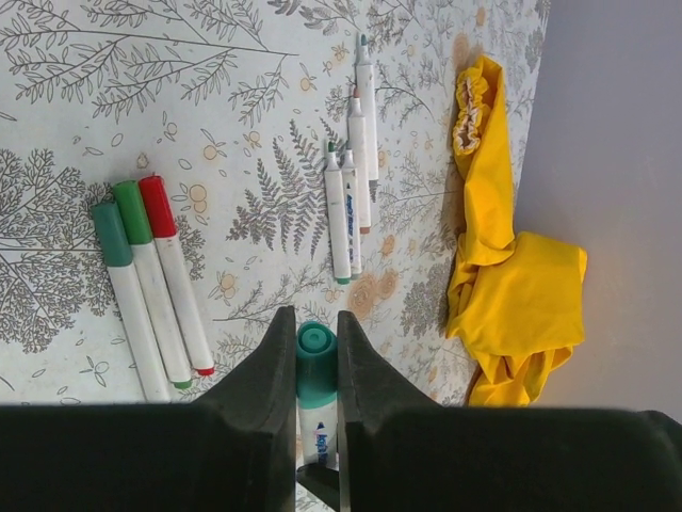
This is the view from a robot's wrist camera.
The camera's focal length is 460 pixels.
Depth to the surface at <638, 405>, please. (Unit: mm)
about 652 millimetres
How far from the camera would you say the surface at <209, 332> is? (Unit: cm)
about 28 centimetres
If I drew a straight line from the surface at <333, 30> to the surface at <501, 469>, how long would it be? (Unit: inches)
about 13 inches
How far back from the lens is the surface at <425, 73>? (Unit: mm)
about 417 millimetres
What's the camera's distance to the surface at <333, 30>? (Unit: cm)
about 31 centimetres
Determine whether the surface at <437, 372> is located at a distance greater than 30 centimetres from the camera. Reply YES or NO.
YES
